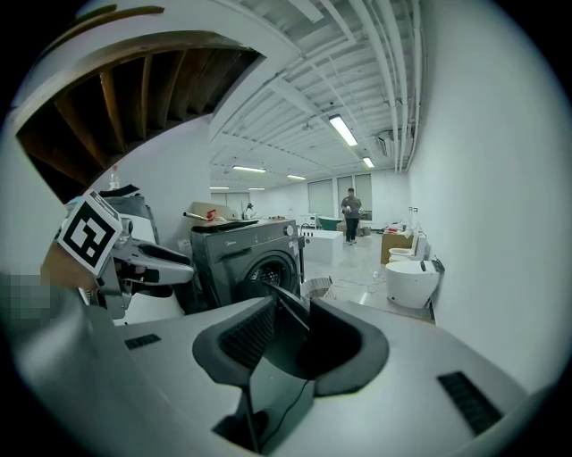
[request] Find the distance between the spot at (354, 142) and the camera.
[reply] 2.99 m
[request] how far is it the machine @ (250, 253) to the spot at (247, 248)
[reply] 0.04 m
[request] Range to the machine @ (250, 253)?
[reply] 0.70 m
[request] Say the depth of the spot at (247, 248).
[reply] 0.68 m
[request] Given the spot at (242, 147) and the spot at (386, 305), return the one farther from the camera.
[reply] the spot at (242, 147)
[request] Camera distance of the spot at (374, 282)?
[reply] 2.26 m
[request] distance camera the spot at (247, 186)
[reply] 6.11 m
